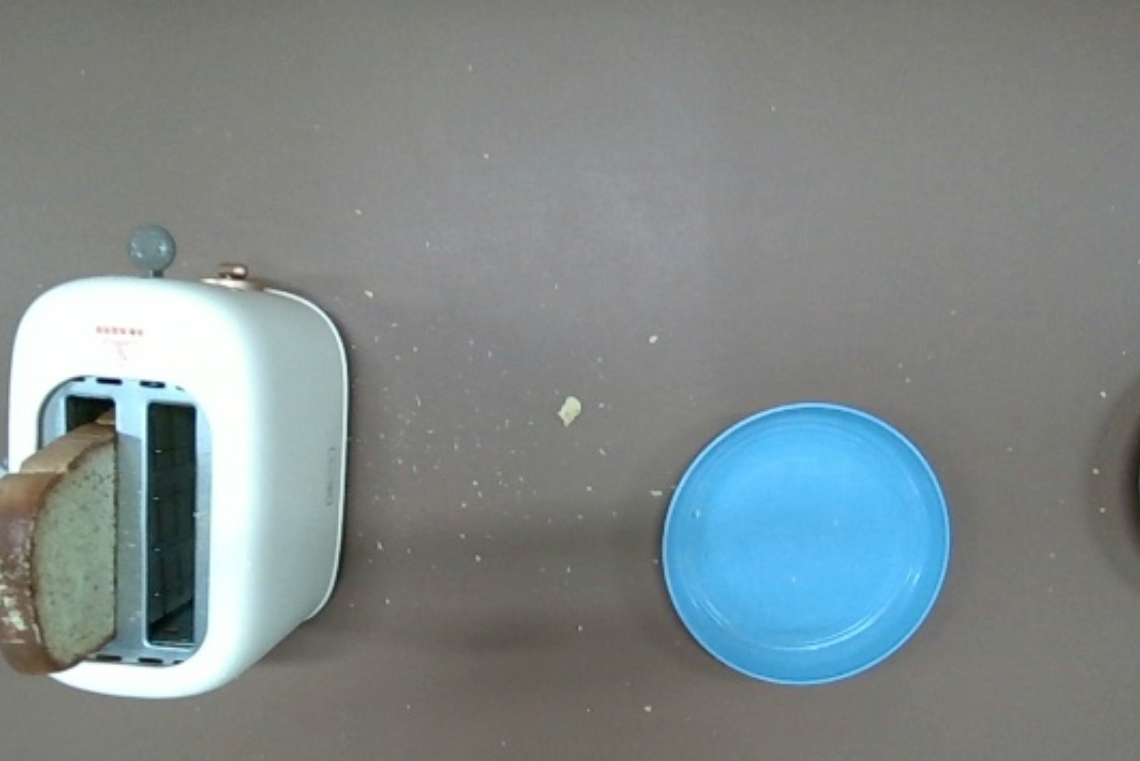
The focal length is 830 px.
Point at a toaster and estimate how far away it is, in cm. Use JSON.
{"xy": [223, 371], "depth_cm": 41.5}
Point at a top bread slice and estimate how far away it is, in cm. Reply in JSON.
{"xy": [52, 511], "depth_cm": 36.8}
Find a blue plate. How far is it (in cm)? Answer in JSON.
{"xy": [808, 517], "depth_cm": 58.5}
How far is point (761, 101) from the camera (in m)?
0.549
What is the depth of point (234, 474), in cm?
42.2
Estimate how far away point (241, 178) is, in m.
0.554
